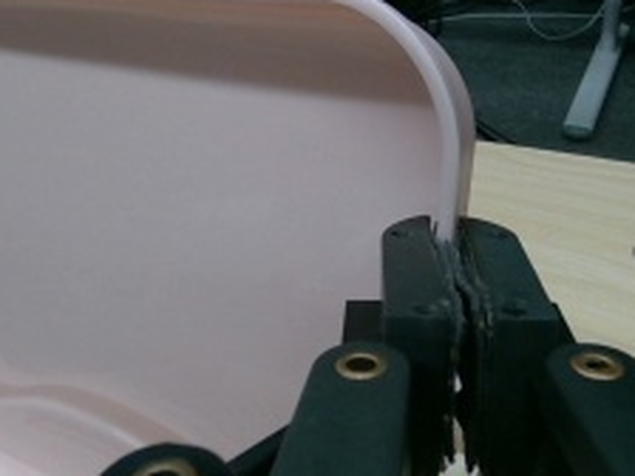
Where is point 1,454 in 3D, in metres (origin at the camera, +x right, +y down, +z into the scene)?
(-0.100, 0.070, 0.211)

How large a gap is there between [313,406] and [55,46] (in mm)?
154

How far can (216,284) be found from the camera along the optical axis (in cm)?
17.2

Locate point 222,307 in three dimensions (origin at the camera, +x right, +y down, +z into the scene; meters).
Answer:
(-0.025, 0.019, 0.173)

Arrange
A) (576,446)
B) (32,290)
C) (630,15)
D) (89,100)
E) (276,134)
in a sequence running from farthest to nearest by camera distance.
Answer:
(630,15), (32,290), (89,100), (276,134), (576,446)

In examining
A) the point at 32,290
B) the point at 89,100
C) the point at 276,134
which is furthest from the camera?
the point at 32,290

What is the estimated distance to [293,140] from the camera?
145mm

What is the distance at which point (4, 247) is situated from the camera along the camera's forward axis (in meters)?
0.209

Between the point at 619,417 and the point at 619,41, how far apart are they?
174.9 centimetres

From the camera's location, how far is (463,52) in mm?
1713

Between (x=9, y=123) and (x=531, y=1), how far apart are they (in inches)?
76.50

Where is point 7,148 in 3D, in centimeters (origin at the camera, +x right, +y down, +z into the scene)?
(-9.3, -2.7, 19.8)

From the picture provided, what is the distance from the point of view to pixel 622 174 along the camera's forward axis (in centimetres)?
42.1

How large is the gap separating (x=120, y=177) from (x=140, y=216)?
0.013 metres

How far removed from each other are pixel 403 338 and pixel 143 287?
12.5 cm

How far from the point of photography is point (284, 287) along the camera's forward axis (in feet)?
0.530

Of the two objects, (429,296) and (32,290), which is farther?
(32,290)

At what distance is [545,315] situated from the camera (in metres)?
0.073

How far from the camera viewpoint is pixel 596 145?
1334 mm

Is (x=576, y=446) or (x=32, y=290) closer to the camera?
(x=576, y=446)

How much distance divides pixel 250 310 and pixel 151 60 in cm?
7.0

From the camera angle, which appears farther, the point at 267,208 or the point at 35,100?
the point at 35,100

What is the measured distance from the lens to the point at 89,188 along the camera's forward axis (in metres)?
0.187
